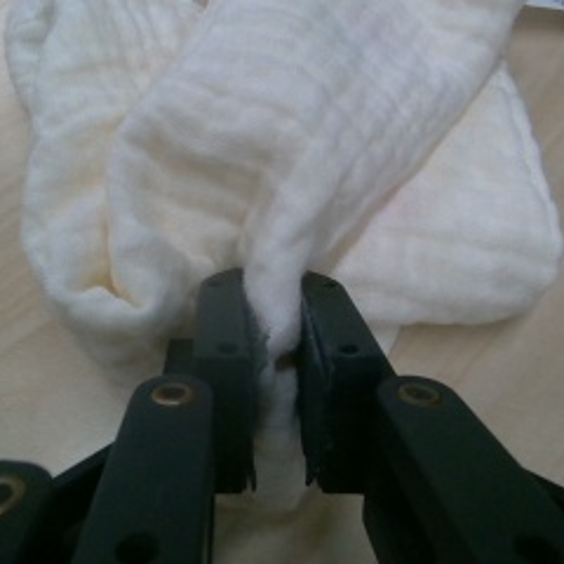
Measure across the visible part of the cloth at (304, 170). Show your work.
Real span ≈ 12.8 cm
Edge pixels: (23, 193), (536, 152)
Span in the image = √((536 − 23)² + (193 − 152)²) = 515 px
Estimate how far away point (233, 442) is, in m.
0.074
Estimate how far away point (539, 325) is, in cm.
12.2
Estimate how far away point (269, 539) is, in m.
0.102
